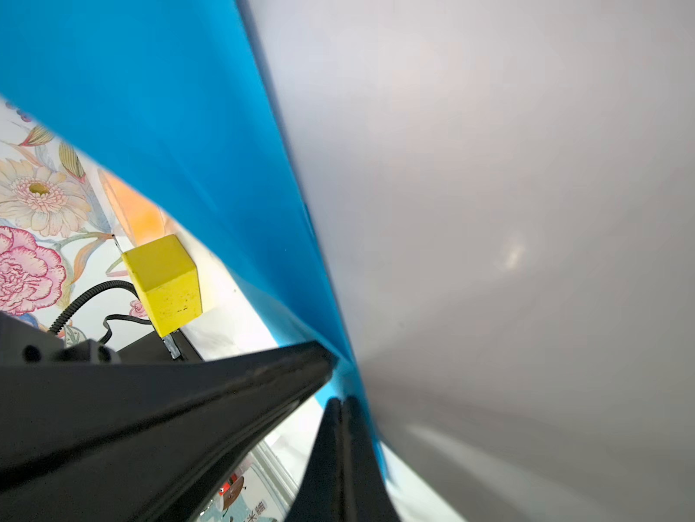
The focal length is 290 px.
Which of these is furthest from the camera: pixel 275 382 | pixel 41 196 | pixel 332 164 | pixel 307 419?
pixel 41 196

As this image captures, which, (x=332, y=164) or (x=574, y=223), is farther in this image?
(x=332, y=164)

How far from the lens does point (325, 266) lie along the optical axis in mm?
77

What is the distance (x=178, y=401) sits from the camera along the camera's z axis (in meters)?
0.067

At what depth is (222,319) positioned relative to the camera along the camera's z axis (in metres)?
0.179

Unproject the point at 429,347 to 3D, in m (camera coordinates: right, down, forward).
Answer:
(0.017, 0.017, 0.063)

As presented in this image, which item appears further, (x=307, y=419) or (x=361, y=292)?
(x=307, y=419)

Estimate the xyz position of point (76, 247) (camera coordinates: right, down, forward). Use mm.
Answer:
(-503, -24, 526)

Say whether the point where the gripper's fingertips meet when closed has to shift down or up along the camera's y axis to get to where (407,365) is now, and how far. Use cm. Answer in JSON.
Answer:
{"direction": "up", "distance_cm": 2.3}

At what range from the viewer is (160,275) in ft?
0.533

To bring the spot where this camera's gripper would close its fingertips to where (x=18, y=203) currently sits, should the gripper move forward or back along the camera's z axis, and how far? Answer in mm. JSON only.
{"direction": "forward", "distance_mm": 355}

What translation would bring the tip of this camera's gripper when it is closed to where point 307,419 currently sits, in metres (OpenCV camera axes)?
(-0.016, 0.023, 0.042)

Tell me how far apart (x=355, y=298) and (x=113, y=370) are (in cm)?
5.8

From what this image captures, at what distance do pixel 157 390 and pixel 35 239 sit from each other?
643 mm

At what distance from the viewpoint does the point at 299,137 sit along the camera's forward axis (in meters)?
0.060

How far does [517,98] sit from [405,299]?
3.8 cm

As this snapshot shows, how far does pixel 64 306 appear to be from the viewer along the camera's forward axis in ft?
1.780

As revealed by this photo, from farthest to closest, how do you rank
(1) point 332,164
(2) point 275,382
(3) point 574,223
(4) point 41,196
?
1. (4) point 41,196
2. (2) point 275,382
3. (1) point 332,164
4. (3) point 574,223

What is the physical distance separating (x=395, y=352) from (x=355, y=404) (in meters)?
0.028

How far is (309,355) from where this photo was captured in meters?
0.086

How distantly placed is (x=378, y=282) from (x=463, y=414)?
0.031m

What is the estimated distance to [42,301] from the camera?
0.517 metres

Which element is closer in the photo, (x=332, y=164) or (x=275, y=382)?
(x=332, y=164)

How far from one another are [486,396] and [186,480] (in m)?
0.064

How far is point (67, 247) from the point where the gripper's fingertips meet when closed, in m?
0.662

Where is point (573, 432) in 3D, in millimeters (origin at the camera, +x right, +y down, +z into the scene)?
(35, 25, 48)

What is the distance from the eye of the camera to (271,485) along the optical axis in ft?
0.932
